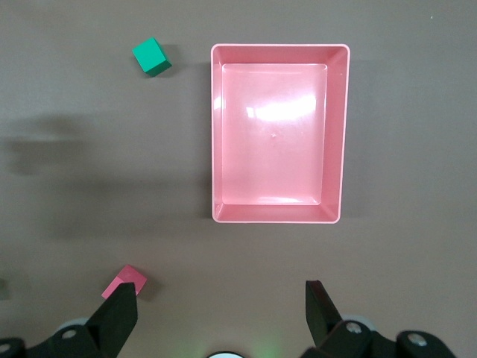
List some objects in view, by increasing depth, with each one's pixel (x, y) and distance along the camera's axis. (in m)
- green cube: [150, 55], 0.546 m
- pink plastic tray: [279, 111], 0.605 m

